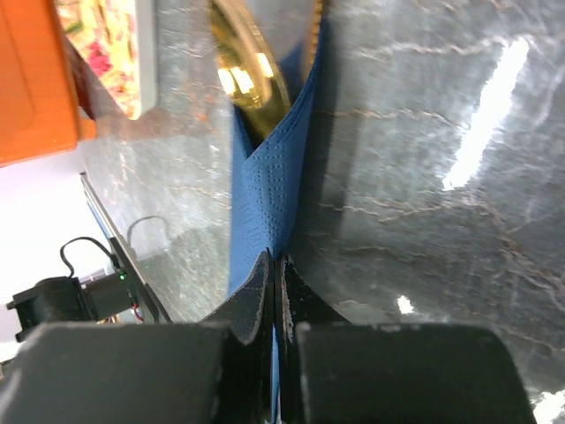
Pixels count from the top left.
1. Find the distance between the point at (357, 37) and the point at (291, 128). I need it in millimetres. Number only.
34
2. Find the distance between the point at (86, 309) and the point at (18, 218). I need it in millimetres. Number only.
351
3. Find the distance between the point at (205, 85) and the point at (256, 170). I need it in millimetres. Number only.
94
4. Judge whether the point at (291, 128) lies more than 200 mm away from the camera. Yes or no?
no
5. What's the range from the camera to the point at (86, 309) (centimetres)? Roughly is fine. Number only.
49
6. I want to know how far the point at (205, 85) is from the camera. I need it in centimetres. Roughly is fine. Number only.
19
